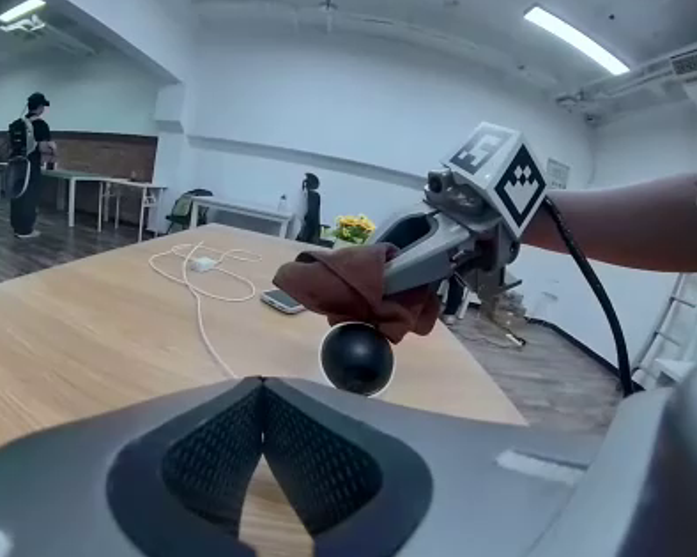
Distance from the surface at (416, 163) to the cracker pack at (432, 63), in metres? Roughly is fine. This photo doesn't show any cracker pack.
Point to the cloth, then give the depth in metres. (361, 283), 0.2 metres
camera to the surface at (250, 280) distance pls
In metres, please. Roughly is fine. 0.6 metres
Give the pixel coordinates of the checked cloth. I can't find the checked cloth in this picture.
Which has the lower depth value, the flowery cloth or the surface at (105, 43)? I can't find the flowery cloth in this picture.
